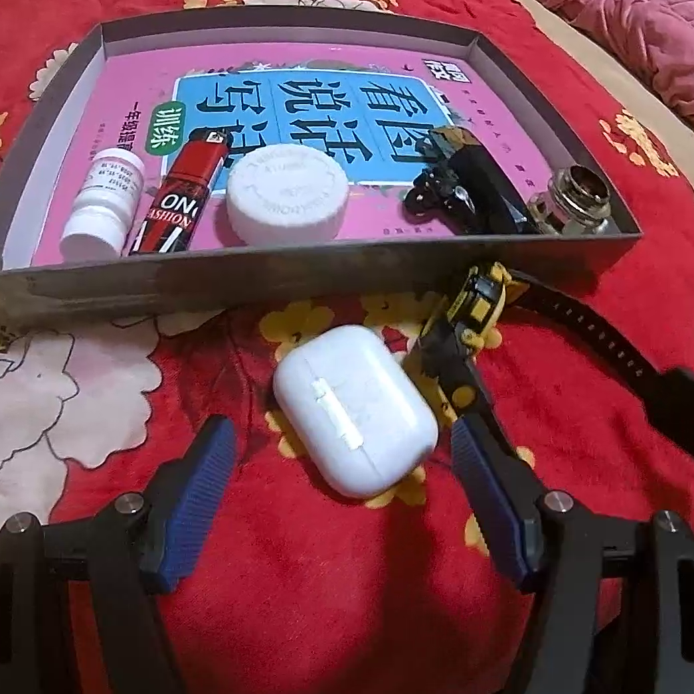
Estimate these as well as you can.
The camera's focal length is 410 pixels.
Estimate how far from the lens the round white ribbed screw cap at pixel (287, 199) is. ~0.149 m
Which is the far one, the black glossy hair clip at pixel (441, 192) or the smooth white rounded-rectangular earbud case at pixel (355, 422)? The black glossy hair clip
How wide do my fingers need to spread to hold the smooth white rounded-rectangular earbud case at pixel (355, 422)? ~0.041 m
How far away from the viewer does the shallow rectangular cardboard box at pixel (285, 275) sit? ~0.138 m
